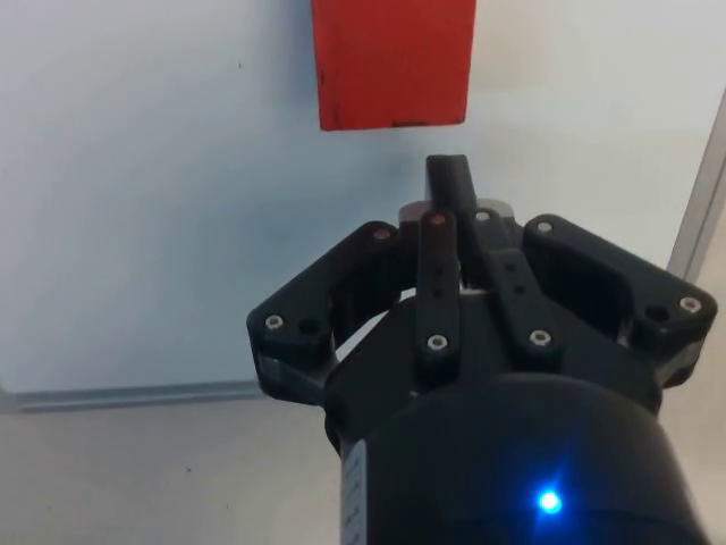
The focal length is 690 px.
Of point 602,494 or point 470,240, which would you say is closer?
point 602,494

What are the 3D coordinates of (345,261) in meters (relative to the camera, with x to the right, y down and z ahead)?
(-0.005, -0.006, 0.176)

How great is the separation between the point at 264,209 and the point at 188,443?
0.209m

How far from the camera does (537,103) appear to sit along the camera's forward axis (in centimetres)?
28.4

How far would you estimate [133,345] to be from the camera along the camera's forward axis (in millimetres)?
386

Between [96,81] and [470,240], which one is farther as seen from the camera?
[96,81]

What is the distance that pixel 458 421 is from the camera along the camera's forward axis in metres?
0.114

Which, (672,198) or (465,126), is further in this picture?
(672,198)

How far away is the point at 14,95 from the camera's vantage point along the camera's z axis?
278 mm

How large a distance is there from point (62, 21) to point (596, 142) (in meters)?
0.217

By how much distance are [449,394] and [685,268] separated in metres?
0.274

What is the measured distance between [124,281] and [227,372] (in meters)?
0.086

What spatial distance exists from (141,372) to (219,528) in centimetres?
19.4

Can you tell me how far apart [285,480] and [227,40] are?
0.326 m

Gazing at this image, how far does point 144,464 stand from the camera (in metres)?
0.475

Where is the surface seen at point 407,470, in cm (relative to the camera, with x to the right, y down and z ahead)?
(0.7, 3.0, 11.0)

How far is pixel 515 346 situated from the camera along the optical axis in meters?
0.134

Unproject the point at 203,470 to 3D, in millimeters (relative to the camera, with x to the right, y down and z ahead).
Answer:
(-112, 129, 482)

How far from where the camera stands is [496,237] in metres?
0.173

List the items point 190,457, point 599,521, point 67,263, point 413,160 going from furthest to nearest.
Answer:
point 190,457, point 67,263, point 413,160, point 599,521

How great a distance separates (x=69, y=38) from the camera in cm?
26.2

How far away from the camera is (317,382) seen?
0.159 meters

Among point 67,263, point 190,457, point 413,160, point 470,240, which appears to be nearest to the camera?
point 470,240
